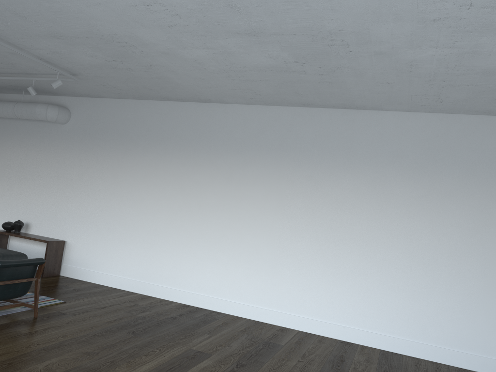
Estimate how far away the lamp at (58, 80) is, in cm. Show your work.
Endpoints: (59, 71), (51, 85)
Real size ≈ 21.9 cm
Size in the image = √((59 − 51)² + (85 − 71)²) = 16 px
Focal length ≈ 430 px
Distance = focal length × real size ÷ size in the image = 430 × 21.9 ÷ 16 = 588.6 cm
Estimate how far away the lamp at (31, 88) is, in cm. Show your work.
Endpoints: (33, 79), (36, 94)
Real size ≈ 23.9 cm
Size in the image = √((36 − 33)² + (94 − 79)²) = 15 px
Distance = focal length × real size ÷ size in the image = 430 × 23.9 ÷ 15 = 685.1 cm
